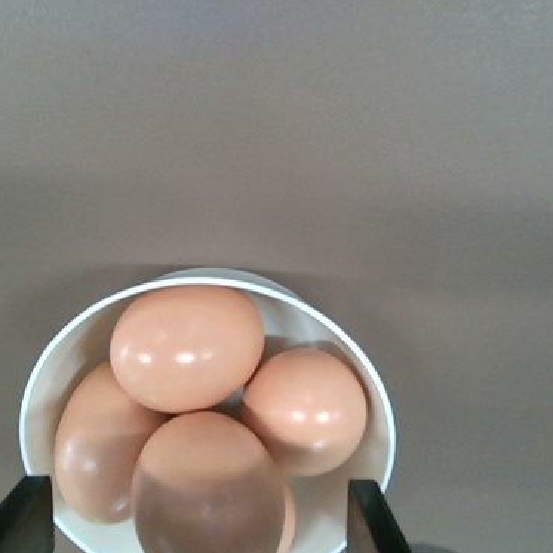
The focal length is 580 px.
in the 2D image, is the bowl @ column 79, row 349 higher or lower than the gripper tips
higher
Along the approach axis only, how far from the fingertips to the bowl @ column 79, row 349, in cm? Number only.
3.4
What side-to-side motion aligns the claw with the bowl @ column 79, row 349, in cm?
left: 4.4
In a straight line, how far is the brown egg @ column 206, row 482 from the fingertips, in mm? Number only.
5
